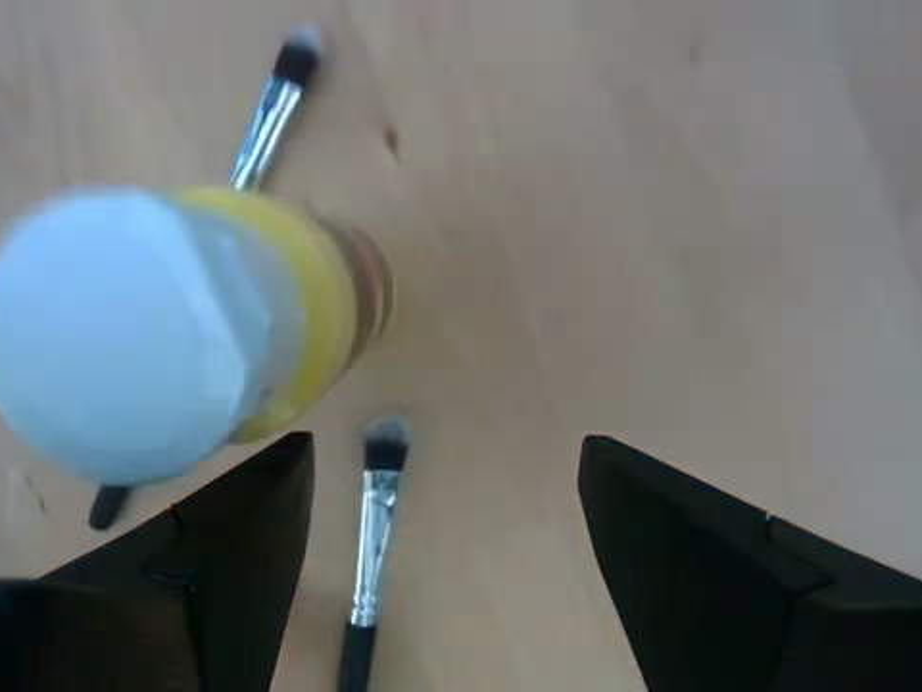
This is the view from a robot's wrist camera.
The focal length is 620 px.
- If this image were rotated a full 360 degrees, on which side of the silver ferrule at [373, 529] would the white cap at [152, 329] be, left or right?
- Left.
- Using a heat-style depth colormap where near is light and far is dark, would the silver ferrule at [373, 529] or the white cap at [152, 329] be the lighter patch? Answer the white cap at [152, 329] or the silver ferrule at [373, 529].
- The white cap.
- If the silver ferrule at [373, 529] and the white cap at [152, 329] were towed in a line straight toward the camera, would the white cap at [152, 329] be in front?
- Yes.
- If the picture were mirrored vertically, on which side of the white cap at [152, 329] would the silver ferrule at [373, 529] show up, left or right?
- Right.
